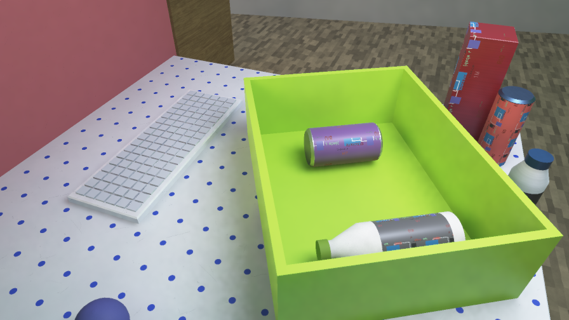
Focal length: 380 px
Is the can located at (343, 144) less than 300 millimeters from the camera? Answer yes or no.
no
Where along the depth axis is the box located at (479, 73), counting from the camera? A rough figure will do.
~620 millimeters
depth from camera for the bottle located at (392, 235)
A rough figure will do.
~468 millimeters
Depth reading at the spot at pixel (442, 122)? A rough figure will do.
~580 millimeters
